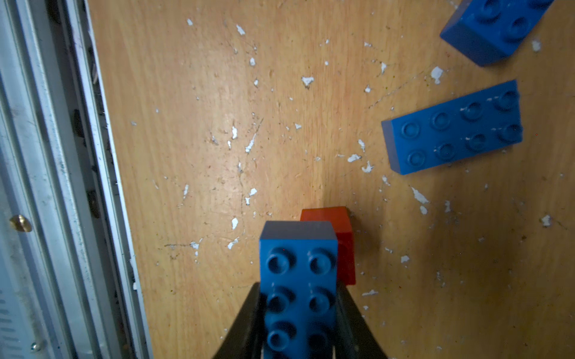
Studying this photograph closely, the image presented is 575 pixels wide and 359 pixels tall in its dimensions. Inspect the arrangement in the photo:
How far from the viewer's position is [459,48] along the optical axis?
0.385 ft

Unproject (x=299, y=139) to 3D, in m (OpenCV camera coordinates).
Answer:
(0.006, -0.025, 0.141)

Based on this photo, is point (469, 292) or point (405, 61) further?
point (469, 292)

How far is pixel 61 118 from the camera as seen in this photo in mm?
165

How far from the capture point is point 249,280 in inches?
6.72

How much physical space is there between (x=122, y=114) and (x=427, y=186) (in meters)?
0.23

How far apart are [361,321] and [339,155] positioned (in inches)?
3.71

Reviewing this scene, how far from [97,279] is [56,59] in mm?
183

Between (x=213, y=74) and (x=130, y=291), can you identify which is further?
(x=130, y=291)

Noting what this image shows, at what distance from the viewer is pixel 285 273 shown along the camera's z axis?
0.08m

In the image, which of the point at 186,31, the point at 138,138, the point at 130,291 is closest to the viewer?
the point at 186,31

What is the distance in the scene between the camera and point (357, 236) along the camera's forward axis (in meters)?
0.15

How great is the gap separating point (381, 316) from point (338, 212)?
9.4cm

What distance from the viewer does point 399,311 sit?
0.521 feet

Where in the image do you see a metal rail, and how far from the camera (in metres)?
(56, 173), 0.172 metres

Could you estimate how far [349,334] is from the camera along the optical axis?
6.3 cm

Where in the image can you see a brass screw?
(20, 223)

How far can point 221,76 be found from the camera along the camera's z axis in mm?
139

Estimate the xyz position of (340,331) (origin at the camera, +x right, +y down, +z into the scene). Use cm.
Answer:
(1.8, 5.3, 7.4)
